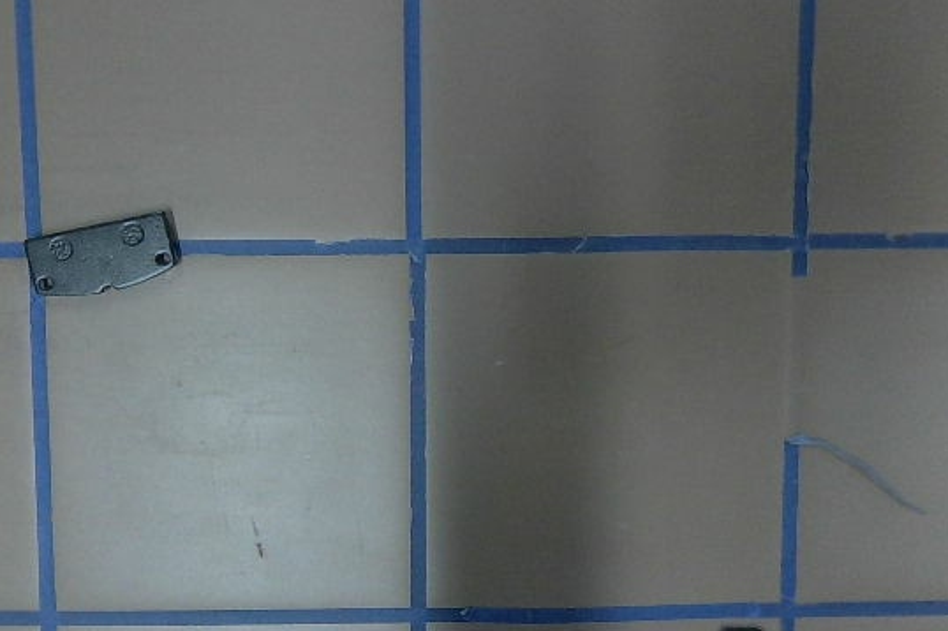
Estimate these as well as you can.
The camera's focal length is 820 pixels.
Question: Exceeds 0.07 m in width: the pad plate at (104, 259)?
Answer: no

Question: How long is the pad plate at (104, 259) from one end to the other in metres? No need to be exact.
Answer: 0.09 m

